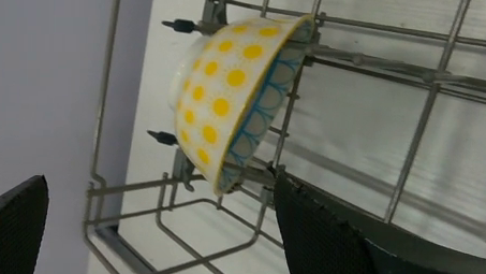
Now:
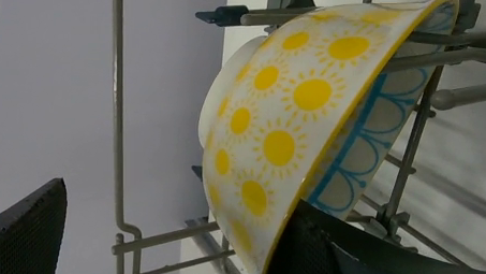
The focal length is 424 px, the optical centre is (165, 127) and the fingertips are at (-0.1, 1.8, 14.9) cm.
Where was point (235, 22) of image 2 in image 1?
[187, 29]
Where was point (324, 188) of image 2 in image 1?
[235, 142]
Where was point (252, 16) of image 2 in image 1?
[198, 26]
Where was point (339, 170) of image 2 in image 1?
[244, 132]
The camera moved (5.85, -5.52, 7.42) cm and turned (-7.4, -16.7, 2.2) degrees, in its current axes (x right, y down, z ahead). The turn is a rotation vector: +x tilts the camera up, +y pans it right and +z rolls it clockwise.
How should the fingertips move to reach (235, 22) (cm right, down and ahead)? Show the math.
Match in image 1: (187, 29)
Lens distortion: small
Corrected for the turn = (187, 29) rotated by (7.4, 16.7, -2.2) degrees = (315, -43)
Disparity in x = 315 - 235 = 80 px
Pixels from centre = 315 - 165 = 150 px
Depth = (focal length × move right - pixels from centre × move ahead) / disparity = (424 × 5.85 - 150 × 7.42) / 80 = (2480.4 - 1113) / 80 = 1367.4 / 80 = 17.1 cm
Right of the camera = (x - centre x) × depth / focal length = (235 - 165) × 17.1 / 424 = 2.8 cm
Down from the camera = (y - centre y) × depth / focal length = (22 - 127) × 17.1 / 424 = -4.2 cm
From the fingertips = (right, down, depth) - fingertips = (2.8, -4.2, 17.1) - (-0.1, 1.8, 14.9) = (2.9, -6.0, 2.2) cm
Between the fingers? no
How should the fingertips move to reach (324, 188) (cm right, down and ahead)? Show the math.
Match in image 1: (235, 142)
Lens distortion: small
Corrected for the turn = (235, 142) rotated by (7.4, 16.7, -2.2) degrees = (373, 80)
Disparity in y = 80 - 188 = -108 px
Pixels from centre = 80 - 127 = -47 px
Depth = (focal length × move down - pixels from centre × move ahead) / disparity = (424 × (-5.52) - (-47) × 7.42) / (-108) = (-2340.48 - (-348.74)) / (-108) = -1991.74 / (-108) = 18.4 cm
Right of the camera = (x - centre x) × depth / focal length = (324 - 165) × 18.4 / 424 = 6.9 cm
Down from the camera = (y - centre y) × depth / focal length = (188 - 127) × 18.4 / 424 = 2.6 cm
From the fingertips = (right, down, depth) - fingertips = (6.9, 2.6, 18.4) - (-0.1, 1.8, 14.9) = (7.0, 0.8, 3.5) cm
Between the fingers? no
